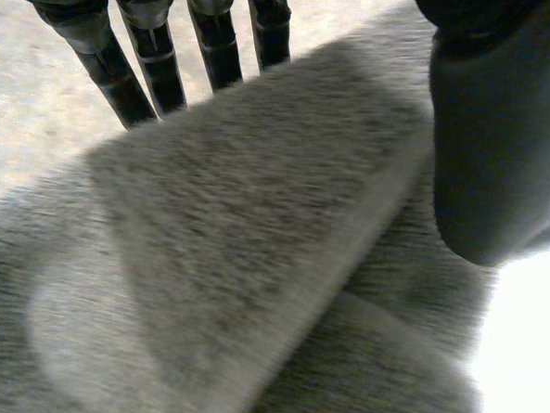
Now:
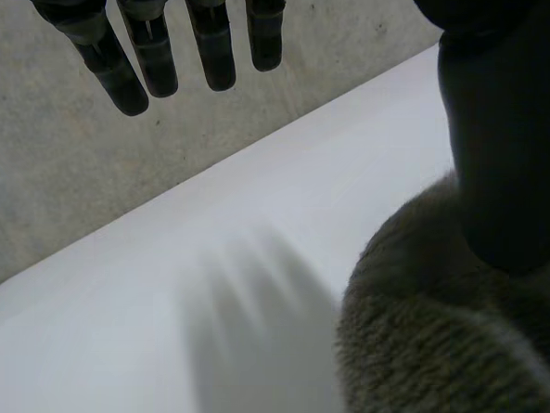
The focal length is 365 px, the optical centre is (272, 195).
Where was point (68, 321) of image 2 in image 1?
out of view
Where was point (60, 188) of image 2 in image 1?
out of view
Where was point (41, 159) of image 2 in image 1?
out of view
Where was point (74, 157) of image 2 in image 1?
out of view
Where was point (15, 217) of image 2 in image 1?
out of view
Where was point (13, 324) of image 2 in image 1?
out of view
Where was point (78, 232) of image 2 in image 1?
out of view
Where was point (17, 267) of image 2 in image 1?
out of view
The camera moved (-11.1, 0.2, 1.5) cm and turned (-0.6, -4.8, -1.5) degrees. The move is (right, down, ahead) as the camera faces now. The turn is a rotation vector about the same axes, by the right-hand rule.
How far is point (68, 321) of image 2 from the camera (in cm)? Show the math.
Match in image 1: out of view, so can't triangulate
Depth by eye ≈ 35.6 cm
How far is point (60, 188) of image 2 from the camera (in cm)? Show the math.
Match in image 1: out of view, so can't triangulate
Depth by eye ≈ 53.3 cm
